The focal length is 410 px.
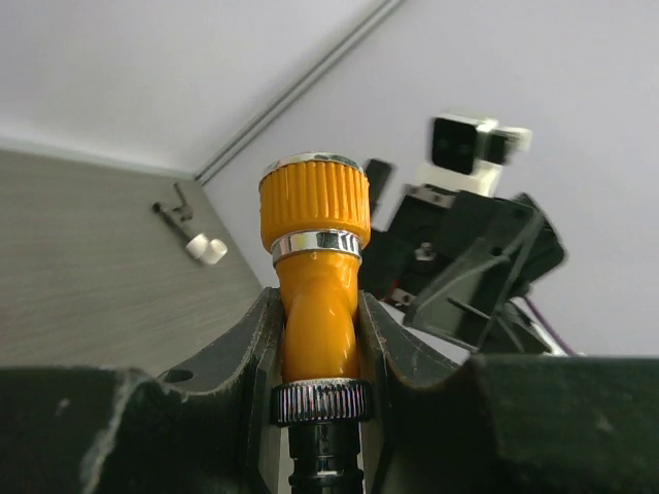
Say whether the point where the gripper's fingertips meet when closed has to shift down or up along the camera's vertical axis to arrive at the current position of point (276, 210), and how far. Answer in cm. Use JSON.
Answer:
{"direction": "up", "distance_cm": 3.0}

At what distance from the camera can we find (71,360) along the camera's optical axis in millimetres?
447

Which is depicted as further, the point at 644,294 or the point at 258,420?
the point at 644,294

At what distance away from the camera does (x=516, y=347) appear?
0.344 meters

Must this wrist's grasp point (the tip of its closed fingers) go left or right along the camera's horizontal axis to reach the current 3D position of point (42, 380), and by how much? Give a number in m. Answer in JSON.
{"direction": "left", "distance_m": 0.020}

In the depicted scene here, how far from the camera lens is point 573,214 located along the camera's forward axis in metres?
0.703

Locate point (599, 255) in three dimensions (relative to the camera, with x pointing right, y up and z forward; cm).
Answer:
(46.4, -1.1, 68.9)

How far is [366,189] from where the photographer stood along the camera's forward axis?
140 mm

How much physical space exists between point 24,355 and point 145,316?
16.8 cm

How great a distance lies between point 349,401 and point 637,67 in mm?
838

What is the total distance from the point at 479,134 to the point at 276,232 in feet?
0.707

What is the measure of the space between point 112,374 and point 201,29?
70.3 cm

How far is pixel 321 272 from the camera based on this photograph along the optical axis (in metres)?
0.122

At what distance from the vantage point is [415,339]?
9.7 centimetres

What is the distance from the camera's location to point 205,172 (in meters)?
0.955

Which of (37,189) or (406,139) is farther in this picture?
(406,139)

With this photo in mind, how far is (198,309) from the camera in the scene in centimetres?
66.6

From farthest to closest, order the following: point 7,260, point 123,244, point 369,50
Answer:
point 369,50, point 123,244, point 7,260

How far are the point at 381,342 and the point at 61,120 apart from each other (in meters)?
0.699

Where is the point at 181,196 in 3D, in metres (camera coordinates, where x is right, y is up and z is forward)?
(-0.288, 0.103, 0.780)

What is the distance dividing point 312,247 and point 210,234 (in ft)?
2.482

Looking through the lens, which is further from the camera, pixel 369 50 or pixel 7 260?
pixel 369 50

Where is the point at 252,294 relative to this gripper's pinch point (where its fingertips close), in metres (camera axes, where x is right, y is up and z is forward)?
(-0.155, -0.075, 0.675)

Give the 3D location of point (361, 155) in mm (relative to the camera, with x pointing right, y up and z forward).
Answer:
(65, 193, 836)

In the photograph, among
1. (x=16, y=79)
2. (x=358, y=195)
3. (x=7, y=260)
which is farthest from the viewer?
(x=16, y=79)

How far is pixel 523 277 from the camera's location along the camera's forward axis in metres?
0.348

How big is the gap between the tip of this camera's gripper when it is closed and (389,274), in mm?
162
